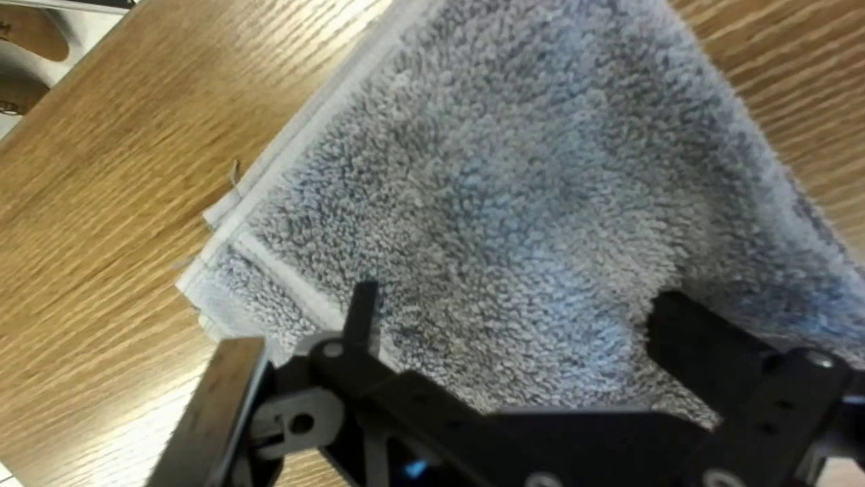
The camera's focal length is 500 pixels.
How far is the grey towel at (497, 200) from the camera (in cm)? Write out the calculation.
Actual size ~ 18.0 cm
Endpoints: (245, 186), (821, 218)
Size in the image = sqrt((821 - 245)**2 + (218 - 186)**2) = 577 px
Depth = focal length * actual size / size in the image = 500 * 18.0 / 577 = 15.6 cm
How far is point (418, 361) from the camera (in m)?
0.18
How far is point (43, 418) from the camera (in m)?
0.25
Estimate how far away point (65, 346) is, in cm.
23.0
